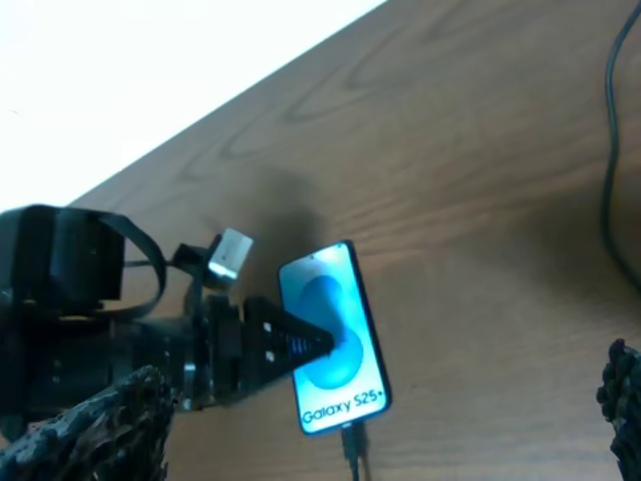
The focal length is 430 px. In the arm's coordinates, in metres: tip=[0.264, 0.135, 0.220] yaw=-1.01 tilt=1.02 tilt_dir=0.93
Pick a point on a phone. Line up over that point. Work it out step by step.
Phone: pixel (341, 382)
Where the gripper would land: (559, 445)
Gap right in the image ≈ -0.158 m
Gap up in the image ≈ 0.049 m
Image right, in the arm's axes = (cos(yaw), sin(yaw)) = (cos(-1.01), sin(-1.01)) = (0.532, -0.847)
Image up, in the arm's axes = (-sin(yaw), cos(yaw)) = (0.847, 0.532)
Move = gap right × image right + gap up × image up = -0.158 × (0.532, -0.847) + 0.049 × (0.847, 0.532) = (-0.043, 0.160) m
Goal = tip + move = (0.264, 0.135) + (-0.043, 0.160) = (0.221, 0.295) m
Distance to move = √((-0.043)² + 0.160²) = 0.166 m
Lined up before the move (within 0.02 m)? 0.166 ≥ 0.02, so no
